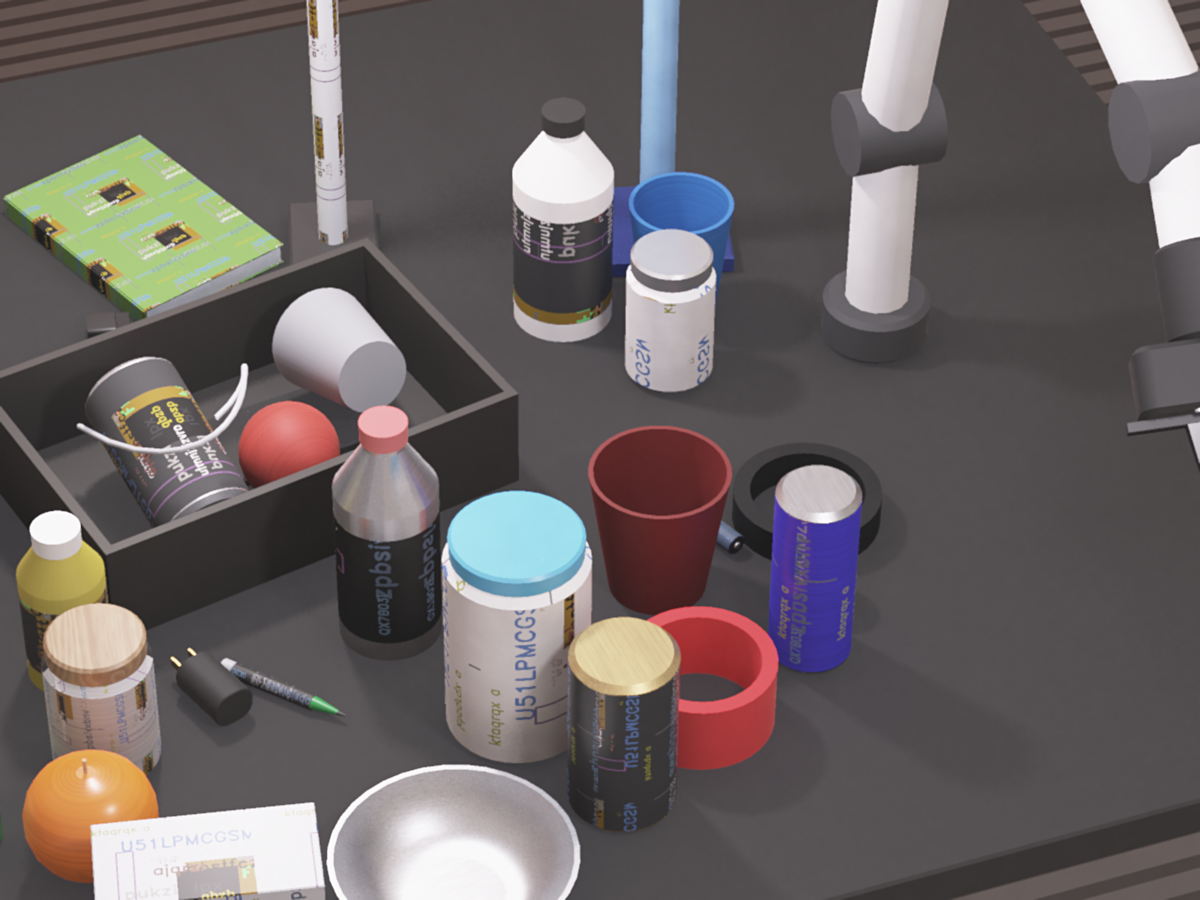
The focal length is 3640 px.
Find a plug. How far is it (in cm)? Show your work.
Location: (213, 687)
Edge pixels: (185, 661), (243, 716)
Size in pixels = sqrt((243 - 185)^2 + (716 - 661)^2) = 80 px
Actual size ≈ 5.0 cm
Depth = focal length * actual size / size in pixels = 3640 * 5.0 / 80 = 227.5 cm
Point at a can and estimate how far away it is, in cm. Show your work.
Location: (814, 568)
Edge pixels: (772, 566), (856, 571)
Size in pixels = sqrt((856 - 772)^2 + (571 - 566)^2) = 84 px
Actual size ≈ 5.2 cm
Depth = focal length * actual size / size in pixels = 3640 * 5.2 / 84 = 225.3 cm
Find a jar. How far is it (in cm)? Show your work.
Location: (513, 623)
Edge pixels: (517, 491), (517, 762)
Size in pixels = 762 - 491 = 271 px
Actual size ≈ 16.9 cm
Depth = focal length * actual size / size in pixels = 3640 * 16.9 / 271 = 227.0 cm
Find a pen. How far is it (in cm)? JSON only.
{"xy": [279, 688], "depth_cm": 226.7}
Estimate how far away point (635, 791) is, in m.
2.162
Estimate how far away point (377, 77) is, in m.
2.796
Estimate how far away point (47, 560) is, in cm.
221.8
